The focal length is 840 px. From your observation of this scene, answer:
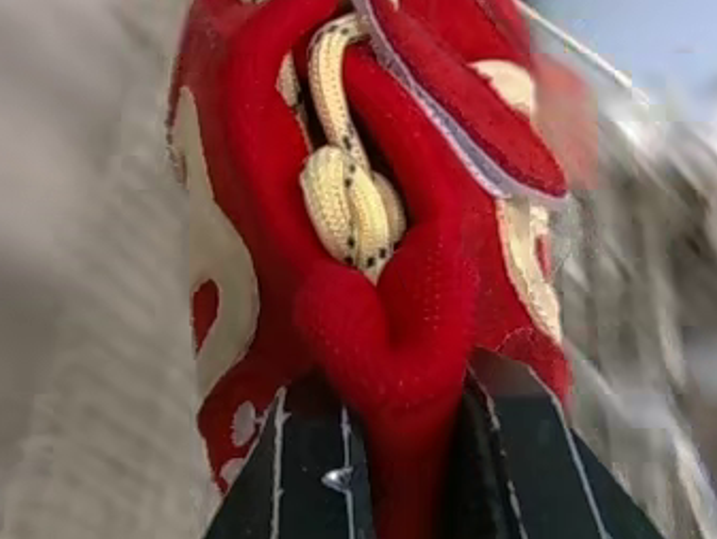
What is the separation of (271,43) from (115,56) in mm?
241

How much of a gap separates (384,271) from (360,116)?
2.3cm

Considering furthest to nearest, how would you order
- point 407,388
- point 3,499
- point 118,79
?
point 118,79 → point 3,499 → point 407,388

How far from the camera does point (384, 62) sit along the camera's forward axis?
0.110 meters

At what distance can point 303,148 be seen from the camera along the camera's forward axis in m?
0.103

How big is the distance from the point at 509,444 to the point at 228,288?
45mm

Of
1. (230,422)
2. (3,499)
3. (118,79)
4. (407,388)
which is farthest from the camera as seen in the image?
(118,79)

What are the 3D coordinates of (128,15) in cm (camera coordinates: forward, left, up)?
(33.7, 9.4, 10.2)

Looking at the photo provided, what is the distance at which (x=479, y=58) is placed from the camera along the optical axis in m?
0.138

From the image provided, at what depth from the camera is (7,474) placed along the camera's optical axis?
0.784 feet

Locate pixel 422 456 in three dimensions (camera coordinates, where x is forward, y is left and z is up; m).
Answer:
(0.081, -0.006, -0.018)

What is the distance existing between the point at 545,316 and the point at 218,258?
4.4 cm

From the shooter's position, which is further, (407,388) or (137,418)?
(137,418)

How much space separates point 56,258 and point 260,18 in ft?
0.625

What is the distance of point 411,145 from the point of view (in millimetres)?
103

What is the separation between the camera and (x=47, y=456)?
253 millimetres

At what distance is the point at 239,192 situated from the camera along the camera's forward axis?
3.93 inches

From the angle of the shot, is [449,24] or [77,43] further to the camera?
[77,43]

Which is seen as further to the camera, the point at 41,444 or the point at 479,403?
the point at 41,444

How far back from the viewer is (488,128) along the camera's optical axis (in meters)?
0.109

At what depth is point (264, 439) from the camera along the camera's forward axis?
72mm

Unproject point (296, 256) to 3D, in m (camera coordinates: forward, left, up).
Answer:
(0.095, 0.007, 0.001)

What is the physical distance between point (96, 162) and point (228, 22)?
8.16 inches
